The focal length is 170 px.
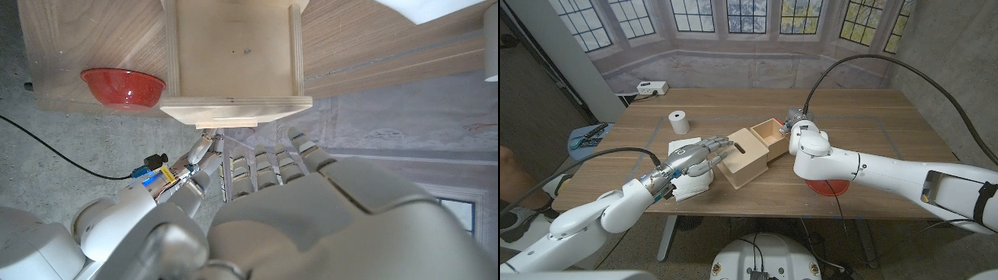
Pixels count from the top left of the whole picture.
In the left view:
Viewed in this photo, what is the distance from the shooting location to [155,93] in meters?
0.412

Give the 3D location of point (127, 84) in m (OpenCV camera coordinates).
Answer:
(-0.243, -0.113, 0.358)

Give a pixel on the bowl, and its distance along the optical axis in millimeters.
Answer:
(123, 84), 354 millimeters

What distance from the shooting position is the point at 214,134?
0.402m

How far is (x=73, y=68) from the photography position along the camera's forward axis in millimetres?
331

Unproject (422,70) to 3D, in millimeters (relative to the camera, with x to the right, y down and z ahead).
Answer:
(437, -169, 428)

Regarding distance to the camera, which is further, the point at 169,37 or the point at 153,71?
the point at 153,71

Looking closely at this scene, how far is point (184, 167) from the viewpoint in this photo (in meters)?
0.362

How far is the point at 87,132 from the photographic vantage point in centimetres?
75.3

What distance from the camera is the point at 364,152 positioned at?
0.587 meters

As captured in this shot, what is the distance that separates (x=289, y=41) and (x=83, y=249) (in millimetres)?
366

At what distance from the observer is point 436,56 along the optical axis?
0.352 metres

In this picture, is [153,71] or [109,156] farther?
[109,156]

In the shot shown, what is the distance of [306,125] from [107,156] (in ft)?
2.976

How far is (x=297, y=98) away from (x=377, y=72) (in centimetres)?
39.9

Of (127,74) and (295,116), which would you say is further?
(295,116)

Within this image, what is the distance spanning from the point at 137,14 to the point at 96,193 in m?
0.853

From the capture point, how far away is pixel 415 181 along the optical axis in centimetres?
50.7
